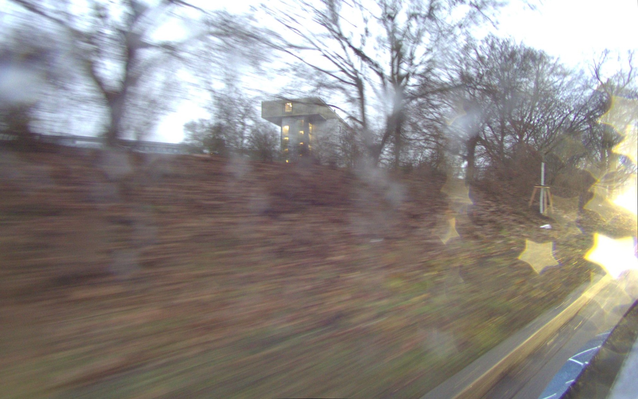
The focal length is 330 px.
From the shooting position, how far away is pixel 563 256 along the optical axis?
24.3 feet

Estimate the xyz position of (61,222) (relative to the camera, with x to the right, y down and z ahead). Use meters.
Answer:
(-3.38, 0.35, 4.40)

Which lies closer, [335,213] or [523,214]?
[335,213]

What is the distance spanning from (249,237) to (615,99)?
85.1ft

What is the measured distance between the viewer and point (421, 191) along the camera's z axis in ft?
35.9

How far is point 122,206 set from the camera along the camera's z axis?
201 inches

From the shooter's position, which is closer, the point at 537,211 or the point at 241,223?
the point at 241,223

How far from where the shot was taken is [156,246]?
4.42 metres

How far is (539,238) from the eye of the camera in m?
9.28

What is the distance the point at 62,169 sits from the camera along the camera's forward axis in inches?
216

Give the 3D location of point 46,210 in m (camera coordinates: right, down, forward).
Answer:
(-3.71, 0.20, 4.56)

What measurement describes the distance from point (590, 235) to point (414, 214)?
277 inches

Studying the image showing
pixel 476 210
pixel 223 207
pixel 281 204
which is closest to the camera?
pixel 223 207

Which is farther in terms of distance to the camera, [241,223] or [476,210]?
[476,210]

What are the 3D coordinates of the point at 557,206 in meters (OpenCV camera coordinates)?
(12.31, 0.55, 16.74)

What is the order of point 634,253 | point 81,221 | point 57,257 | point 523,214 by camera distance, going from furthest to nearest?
point 523,214, point 634,253, point 81,221, point 57,257

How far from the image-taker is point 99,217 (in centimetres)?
466

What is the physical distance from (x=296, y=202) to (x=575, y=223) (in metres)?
13.5

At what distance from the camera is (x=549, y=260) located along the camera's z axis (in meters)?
6.85

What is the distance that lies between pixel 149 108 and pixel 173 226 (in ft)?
10.2

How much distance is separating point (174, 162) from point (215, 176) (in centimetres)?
93

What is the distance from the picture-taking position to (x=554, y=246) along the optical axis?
853 cm

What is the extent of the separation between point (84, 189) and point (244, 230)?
2590 mm
